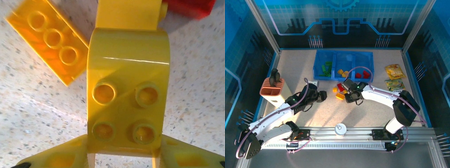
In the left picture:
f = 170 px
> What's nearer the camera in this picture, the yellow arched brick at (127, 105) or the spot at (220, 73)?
the yellow arched brick at (127, 105)
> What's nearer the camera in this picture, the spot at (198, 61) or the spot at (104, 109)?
the spot at (104, 109)
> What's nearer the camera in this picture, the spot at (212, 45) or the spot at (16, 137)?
the spot at (212, 45)
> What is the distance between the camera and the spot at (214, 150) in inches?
5.8 inches
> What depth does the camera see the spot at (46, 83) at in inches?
5.9 inches
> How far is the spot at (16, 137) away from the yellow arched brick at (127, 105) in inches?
5.3 inches
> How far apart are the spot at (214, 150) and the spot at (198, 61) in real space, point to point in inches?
3.1 inches
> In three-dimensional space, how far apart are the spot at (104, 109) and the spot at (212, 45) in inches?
4.3 inches
